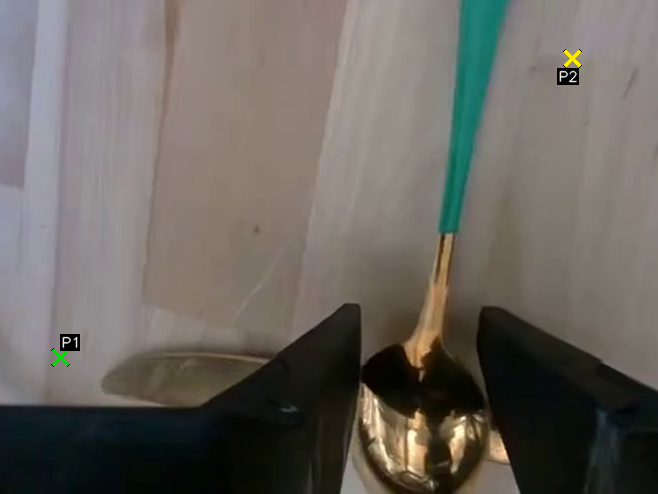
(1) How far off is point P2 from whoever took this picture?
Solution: 97mm
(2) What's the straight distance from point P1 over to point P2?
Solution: 170mm
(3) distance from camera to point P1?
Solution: 149mm
